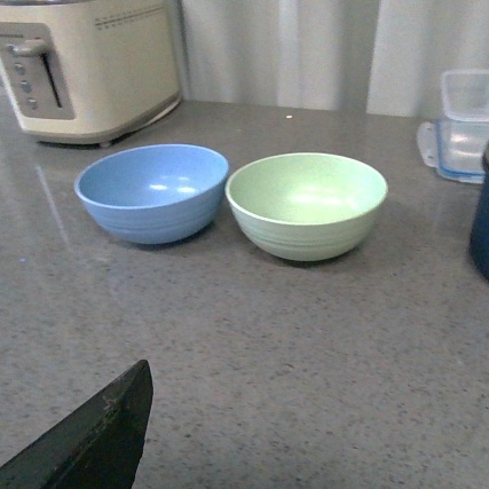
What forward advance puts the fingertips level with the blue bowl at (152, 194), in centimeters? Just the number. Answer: 35.3
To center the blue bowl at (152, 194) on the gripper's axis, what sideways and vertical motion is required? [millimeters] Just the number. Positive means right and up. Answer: -148, -90
